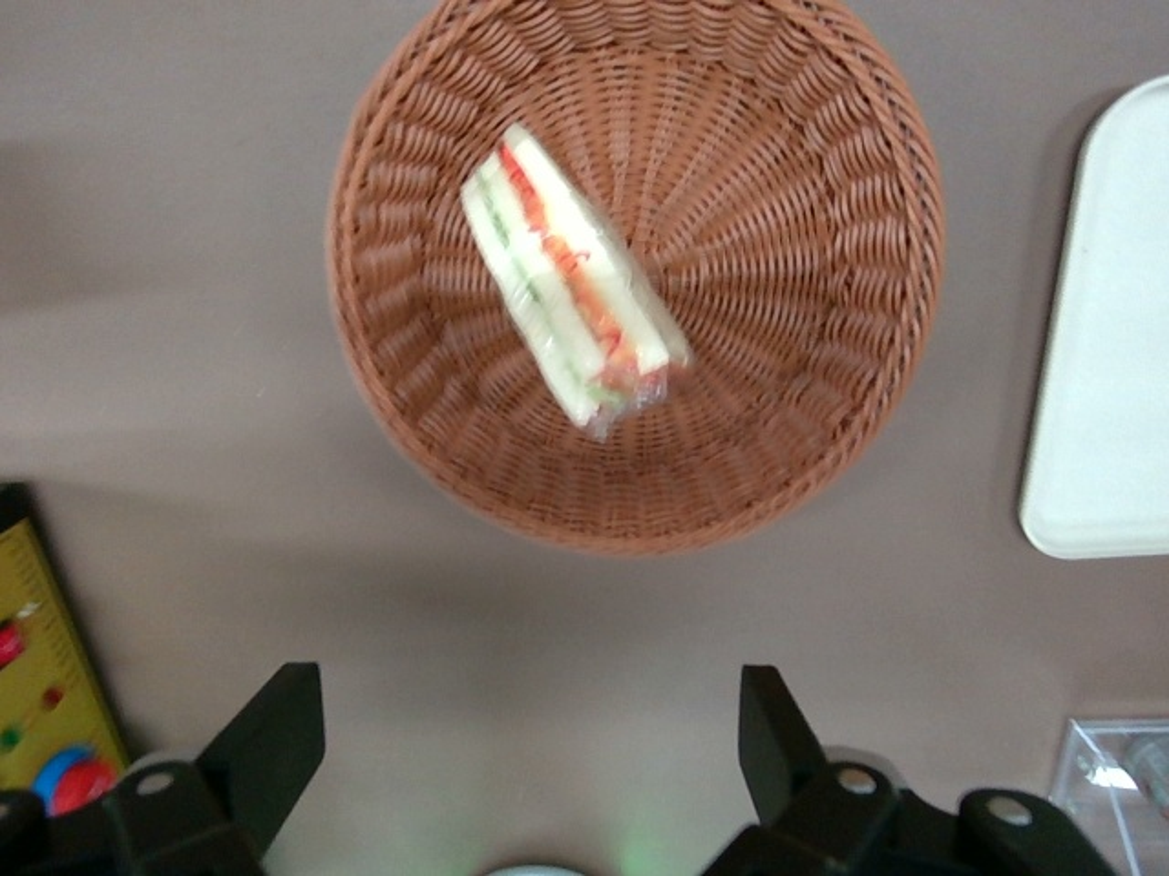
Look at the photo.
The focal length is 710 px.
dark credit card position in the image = Not in this picture
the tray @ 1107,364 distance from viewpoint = 15.7 inches
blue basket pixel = No blue basket in view
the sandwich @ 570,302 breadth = 2.3 inches
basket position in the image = 804,420
